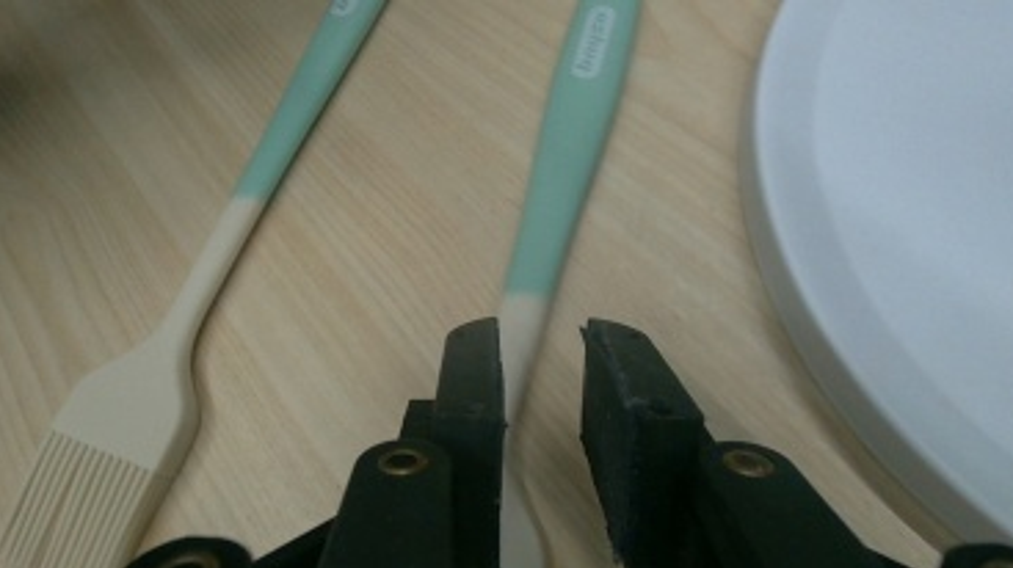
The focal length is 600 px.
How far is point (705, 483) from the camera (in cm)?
6.8
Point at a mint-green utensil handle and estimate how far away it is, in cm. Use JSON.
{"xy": [600, 42], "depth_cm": 15.1}
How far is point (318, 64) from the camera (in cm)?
16.5
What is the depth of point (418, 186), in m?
0.154
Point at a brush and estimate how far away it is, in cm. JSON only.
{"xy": [114, 448], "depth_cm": 13.3}
